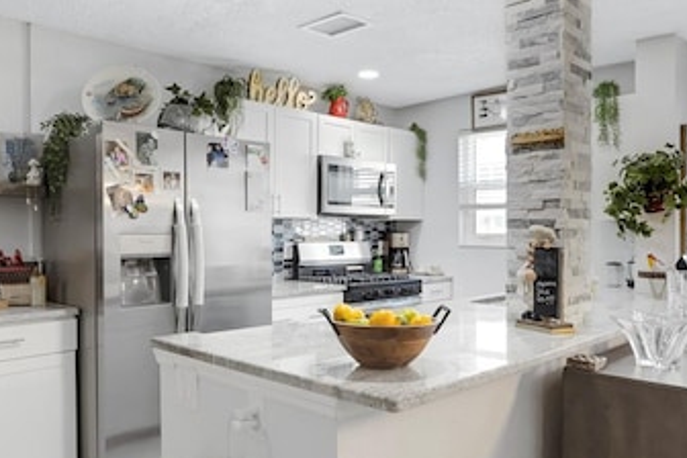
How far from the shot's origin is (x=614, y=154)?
4.07m

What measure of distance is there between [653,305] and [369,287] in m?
2.08

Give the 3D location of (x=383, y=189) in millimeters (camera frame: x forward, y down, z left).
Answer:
(5372, -307, -334)

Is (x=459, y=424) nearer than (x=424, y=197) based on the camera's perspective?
Yes

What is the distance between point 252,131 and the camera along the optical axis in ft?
14.8

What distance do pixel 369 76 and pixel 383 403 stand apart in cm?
386

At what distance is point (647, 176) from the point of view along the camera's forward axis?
3645 mm

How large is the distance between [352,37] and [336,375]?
2.87m

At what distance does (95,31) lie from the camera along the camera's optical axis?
3.98m

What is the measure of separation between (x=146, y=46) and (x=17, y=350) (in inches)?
79.9

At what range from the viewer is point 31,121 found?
3.88 metres

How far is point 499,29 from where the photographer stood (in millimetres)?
3892

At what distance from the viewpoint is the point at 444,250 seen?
5.61m

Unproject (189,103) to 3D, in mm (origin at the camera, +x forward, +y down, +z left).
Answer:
(3912, -699, 868)

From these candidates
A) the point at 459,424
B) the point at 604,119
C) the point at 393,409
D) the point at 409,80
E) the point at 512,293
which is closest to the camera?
the point at 393,409

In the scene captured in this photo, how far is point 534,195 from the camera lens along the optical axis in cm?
271

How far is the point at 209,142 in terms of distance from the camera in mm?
3741

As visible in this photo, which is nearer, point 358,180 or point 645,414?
point 645,414

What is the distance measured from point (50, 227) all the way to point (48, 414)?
1.08 m

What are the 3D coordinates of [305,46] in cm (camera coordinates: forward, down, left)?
(423, -111, 22)

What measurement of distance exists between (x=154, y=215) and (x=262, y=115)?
1371 mm

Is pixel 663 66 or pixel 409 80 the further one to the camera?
pixel 409 80

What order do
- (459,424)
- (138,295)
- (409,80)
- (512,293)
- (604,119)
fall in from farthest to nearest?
1. (409,80)
2. (604,119)
3. (138,295)
4. (512,293)
5. (459,424)
